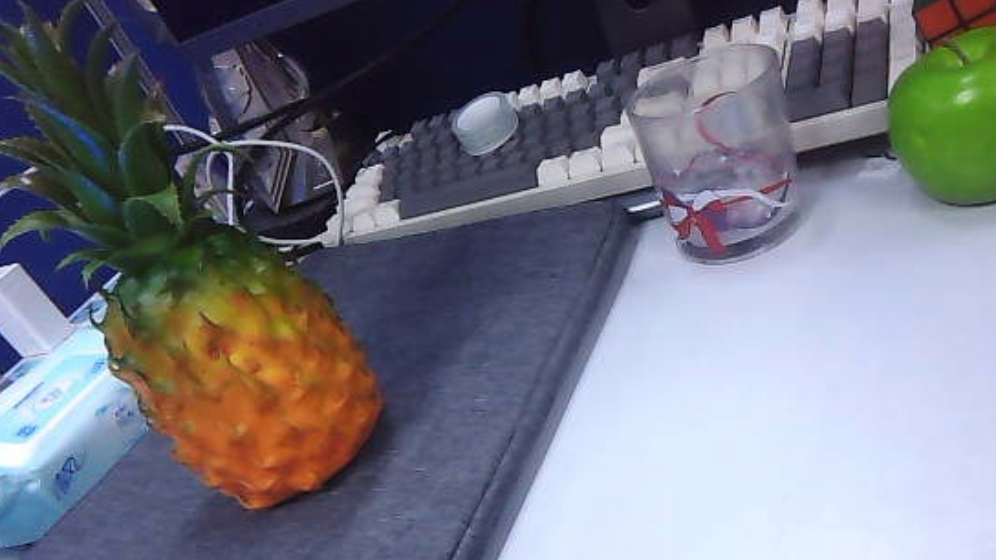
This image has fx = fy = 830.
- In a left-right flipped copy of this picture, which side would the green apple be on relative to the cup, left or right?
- left
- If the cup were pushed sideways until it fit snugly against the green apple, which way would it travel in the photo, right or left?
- right
